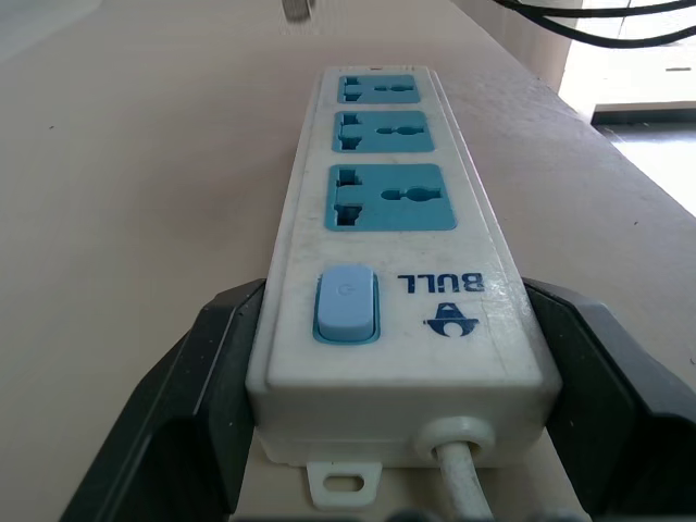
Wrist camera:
- Tell me the distance from the viewpoint to the spot at pixel 536,417.
- Approximately 3.1 inches.
- farther from camera: the spot at pixel 331,139 than the spot at pixel 556,310? True or false?
- true
- Where along the depth axis is the spot at pixel 388,207, counting from the camera?
- Somewhere near 4.5 inches.
- What's the spatial distance between the spot at pixel 331,139 and the spot at pixel 556,310?
- approx 3.7 inches
- Is the separation between the spot at pixel 542,310 and the camera under 1 inch? True or false?
- false
- Range to the spot at pixel 666,297?
- Estimated at 5.1 inches.
- Range to the spot at pixel 357,457?
- Approximately 3.5 inches.
